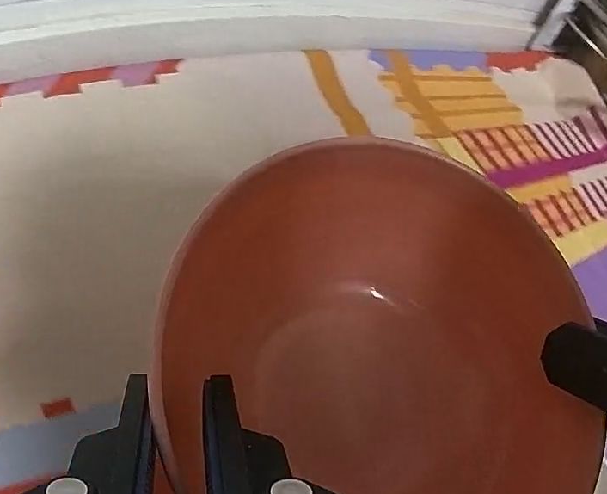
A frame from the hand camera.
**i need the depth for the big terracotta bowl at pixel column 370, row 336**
16.2 centimeters

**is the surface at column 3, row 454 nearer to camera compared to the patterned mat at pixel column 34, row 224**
Yes

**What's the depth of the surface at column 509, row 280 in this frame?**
15.6 centimeters

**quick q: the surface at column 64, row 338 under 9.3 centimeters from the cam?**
No

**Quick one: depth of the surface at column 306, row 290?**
15.4 centimeters

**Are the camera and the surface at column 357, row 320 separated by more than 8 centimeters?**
Yes

